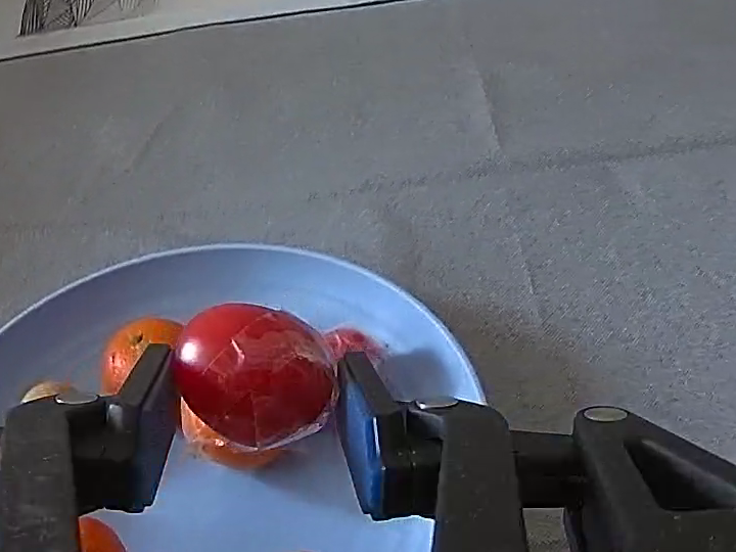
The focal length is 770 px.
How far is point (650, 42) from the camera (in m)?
0.41
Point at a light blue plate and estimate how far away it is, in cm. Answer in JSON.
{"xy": [217, 518], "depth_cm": 23.3}
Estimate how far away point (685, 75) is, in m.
0.38
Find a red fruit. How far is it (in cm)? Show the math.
Location: (251, 370)
Edges: (239, 444), (269, 309)
Apparent size = sqrt((269 - 239)^2 + (444 - 309)^2) = 138 px
Real size ≈ 2.5 cm
Depth = focal length * real size / apparent size = 770 * 2.5 / 138 = 13.9 cm
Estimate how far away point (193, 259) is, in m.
0.30
